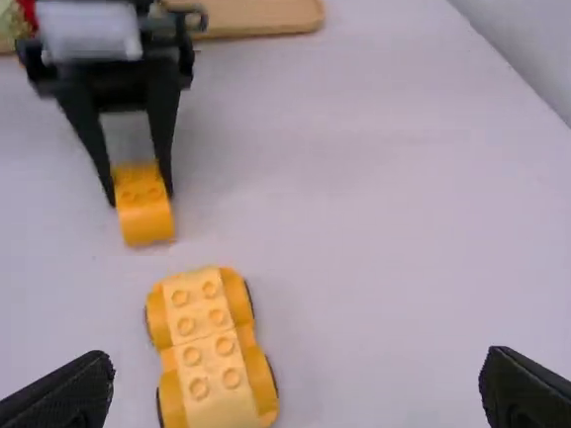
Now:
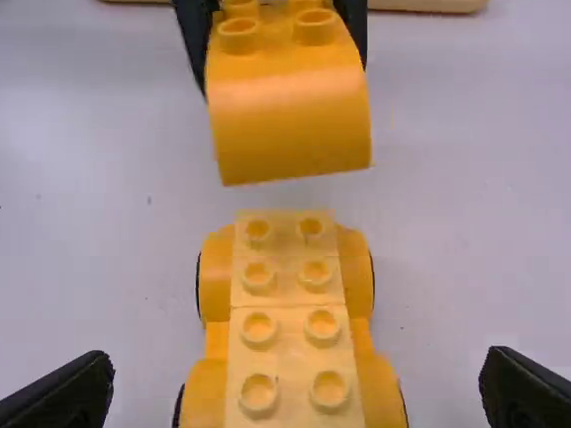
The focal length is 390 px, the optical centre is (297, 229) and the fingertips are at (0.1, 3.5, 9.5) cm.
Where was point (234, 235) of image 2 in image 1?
[164, 299]
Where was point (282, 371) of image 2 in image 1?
[207, 374]
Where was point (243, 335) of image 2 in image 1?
[184, 361]
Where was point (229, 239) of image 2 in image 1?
[161, 299]
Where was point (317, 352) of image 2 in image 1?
[223, 360]
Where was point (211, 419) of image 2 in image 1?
[177, 406]
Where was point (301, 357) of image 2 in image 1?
[215, 364]
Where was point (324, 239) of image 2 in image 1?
[216, 293]
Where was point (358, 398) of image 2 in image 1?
[246, 378]
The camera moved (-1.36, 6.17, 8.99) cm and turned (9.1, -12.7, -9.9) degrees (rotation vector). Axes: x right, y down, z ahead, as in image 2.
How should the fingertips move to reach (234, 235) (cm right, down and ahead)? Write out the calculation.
In image 1: (164, 299)
Lens distortion: small
Without the rotation = (164, 299) rotated by (-9.1, 12.7, 9.9) degrees = (237, 343)
Shift in y = 343 - 235 = 108 px
Pixels from centre = 343 - 229 = 114 px
Depth = (focal length * move down - pixels from centre * move ahead) / shift = (390 * 6.17 - 114 * 8.99) / 108 = (2406.3 - 1024.86) / 108 = 1381.44 / 108 = 12.8 cm
Right of the camera = (x - centre x) * depth / focal length = (234 - 297) * 12.8 / 390 = -2.1 cm
Down from the camera = (y - centre y) * depth / focal length = (235 - 229) * 12.8 / 390 = 0.2 cm
From the fingertips = (right, down, depth) - fingertips = (-2.1, 0.2, 12.8) - (0.1, 3.5, 9.5) = (-2.2, -3.3, 3.3) cm
Would closing now pinch that exact spot? no
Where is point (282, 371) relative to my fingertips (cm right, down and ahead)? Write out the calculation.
In image 1: (207, 374)
Lens distortion: small
Without the rotation = (207, 374) rotated by (-9.1, 12.7, 9.9) degrees = (262, 432)
Shift in y = 432 - 371 = 61 px
Pixels from centre = 432 - 229 = 203 px
Depth = (focal length * move down - pixels from centre * move ahead) / shift = (390 * 6.17 - 203 * 8.99) / 61 = (2406.3 - 1824.97) / 61 = 581.33 / 61 = 9.5 cm
Right of the camera = (x - centre x) * depth / focal length = (282 - 297) * 9.5 / 390 = -0.4 cm
Down from the camera = (y - centre y) * depth / focal length = (371 - 229) * 9.5 / 390 = 3.5 cm
From the fingertips = (right, down, depth) - fingertips = (-0.4, 3.5, 9.5) - (0.1, 3.5, 9.5) = (-0.5, 0.0, 0.0) cm
Would closing now pinch that exact spot? yes
